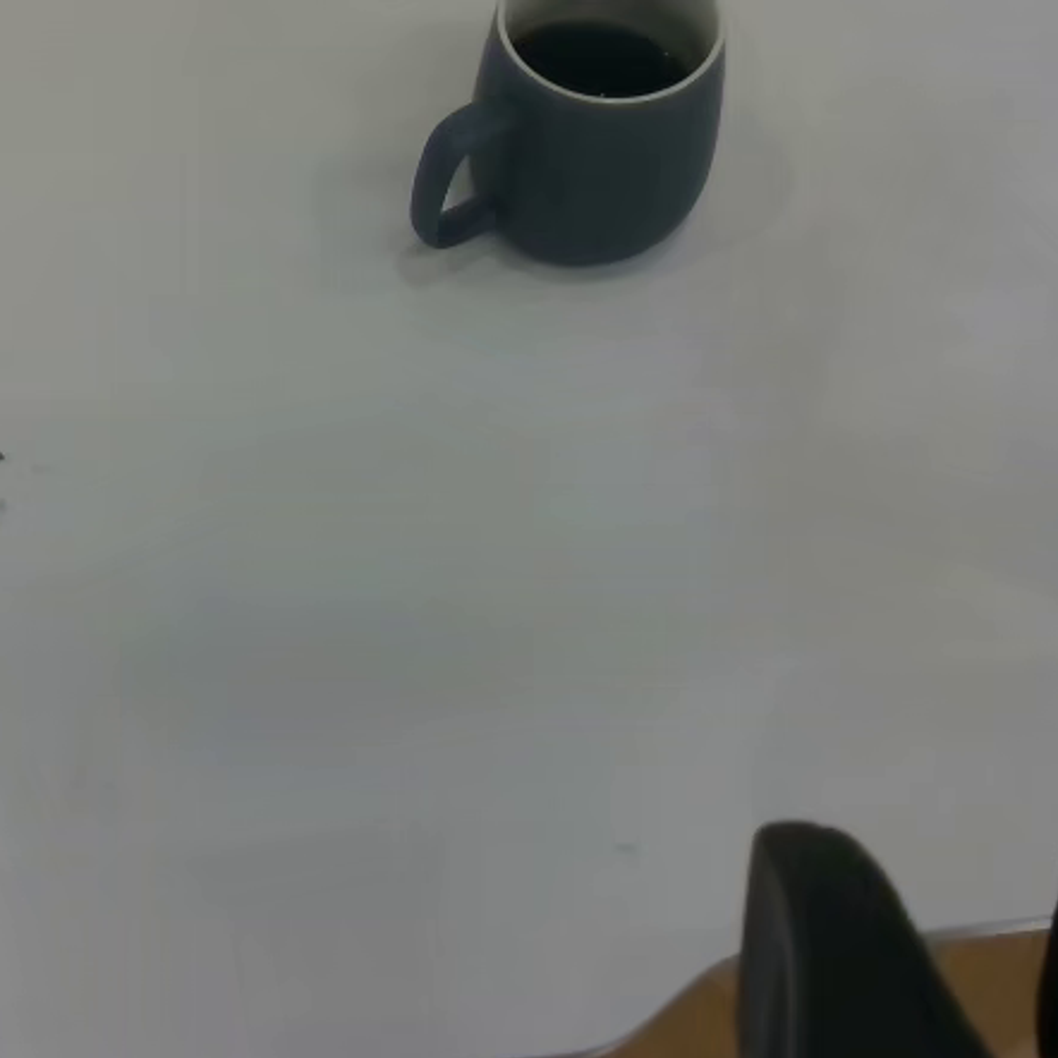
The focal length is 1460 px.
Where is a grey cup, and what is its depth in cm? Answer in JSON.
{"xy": [594, 125], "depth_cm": 49.4}
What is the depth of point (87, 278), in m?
0.573
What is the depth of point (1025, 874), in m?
0.464
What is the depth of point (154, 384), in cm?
55.2
